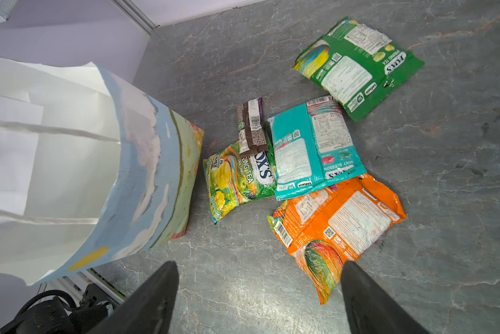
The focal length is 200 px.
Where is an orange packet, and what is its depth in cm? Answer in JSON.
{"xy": [328, 224], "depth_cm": 27.2}
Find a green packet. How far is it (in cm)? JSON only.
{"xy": [354, 61], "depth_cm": 32.2}
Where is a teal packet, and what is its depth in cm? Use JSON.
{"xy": [318, 161], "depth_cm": 30.0}
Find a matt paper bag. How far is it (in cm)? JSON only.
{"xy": [69, 114], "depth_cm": 26.5}
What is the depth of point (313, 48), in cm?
36.7
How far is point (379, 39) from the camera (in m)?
0.324
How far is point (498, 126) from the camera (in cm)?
25.4
